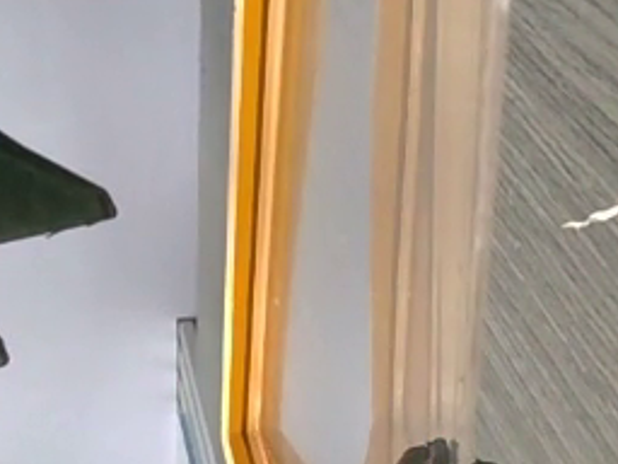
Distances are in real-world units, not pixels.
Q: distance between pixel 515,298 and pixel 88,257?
56.6cm
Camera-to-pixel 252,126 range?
39.3cm
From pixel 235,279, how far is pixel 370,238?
13.5cm
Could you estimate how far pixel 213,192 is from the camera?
58.4cm
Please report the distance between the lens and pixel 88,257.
74.0cm
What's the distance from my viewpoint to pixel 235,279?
43.1cm
